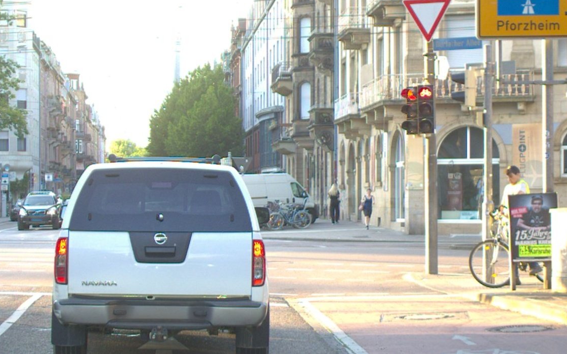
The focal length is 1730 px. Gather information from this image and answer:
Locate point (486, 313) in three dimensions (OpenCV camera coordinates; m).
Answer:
(2.36, 1.58, 20.27)

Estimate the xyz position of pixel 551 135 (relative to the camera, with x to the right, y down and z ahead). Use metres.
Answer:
(9.07, -1.39, 59.32)

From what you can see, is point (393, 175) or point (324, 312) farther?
point (393, 175)

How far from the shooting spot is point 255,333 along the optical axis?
14648 mm

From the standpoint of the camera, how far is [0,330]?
18181 mm

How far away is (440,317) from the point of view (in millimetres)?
19897

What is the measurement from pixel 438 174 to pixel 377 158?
13.6 metres

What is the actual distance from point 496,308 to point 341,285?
19.1 ft

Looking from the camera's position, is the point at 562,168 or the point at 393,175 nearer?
the point at 562,168

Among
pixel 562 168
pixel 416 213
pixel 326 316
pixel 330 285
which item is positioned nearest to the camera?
pixel 326 316

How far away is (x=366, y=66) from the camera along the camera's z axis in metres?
78.9

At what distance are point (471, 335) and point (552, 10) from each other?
626cm

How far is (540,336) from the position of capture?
56.9ft

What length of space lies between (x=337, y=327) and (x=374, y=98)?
5170 cm

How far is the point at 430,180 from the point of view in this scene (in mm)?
60808

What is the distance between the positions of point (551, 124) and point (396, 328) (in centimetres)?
4142

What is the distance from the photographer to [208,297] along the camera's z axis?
14.1 metres

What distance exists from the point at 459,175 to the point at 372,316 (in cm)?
4646

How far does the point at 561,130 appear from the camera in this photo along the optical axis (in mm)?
59193

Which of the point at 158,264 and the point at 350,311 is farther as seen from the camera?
the point at 350,311

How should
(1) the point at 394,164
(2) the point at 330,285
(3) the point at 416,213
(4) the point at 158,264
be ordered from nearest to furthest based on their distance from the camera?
(4) the point at 158,264 < (2) the point at 330,285 < (3) the point at 416,213 < (1) the point at 394,164

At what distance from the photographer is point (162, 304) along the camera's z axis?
14117 millimetres

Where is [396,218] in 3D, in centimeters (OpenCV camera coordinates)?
(440, 160, 6754)
